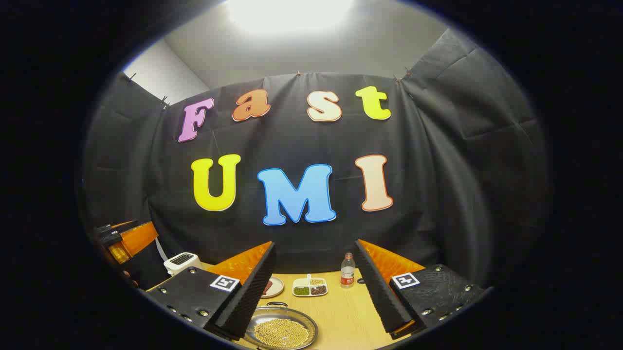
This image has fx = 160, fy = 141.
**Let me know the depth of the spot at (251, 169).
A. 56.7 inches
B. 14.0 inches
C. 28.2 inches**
C.

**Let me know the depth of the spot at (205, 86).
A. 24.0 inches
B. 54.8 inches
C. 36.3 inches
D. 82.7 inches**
B.

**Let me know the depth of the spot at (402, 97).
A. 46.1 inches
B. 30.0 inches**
B.

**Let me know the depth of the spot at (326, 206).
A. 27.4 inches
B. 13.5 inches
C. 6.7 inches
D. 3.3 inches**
A.

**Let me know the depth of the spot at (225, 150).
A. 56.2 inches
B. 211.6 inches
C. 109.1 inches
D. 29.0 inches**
D.

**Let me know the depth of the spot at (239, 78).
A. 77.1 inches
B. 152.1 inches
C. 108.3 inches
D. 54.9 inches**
D.

